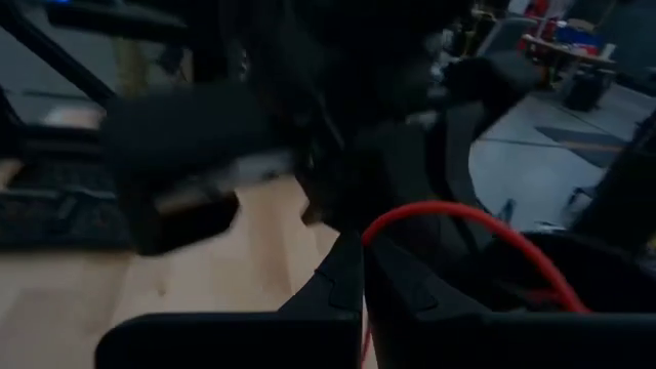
| the surface at (94, 284)–the surface at (586, 130) distance | 215.3in |
| viewer distance to the surface at (572, 189) | 112.0in |
| camera range to the surface at (94, 284) | 13.2in |
| farther-by the surface at (94, 99) vs the surface at (382, 171) | 13.3in |
| the surface at (586, 130) distance from viewpoint | 171.2in |
| viewer distance to the surface at (542, 209) | 96.1in |
| depth at the surface at (21, 142) | 18.4in |
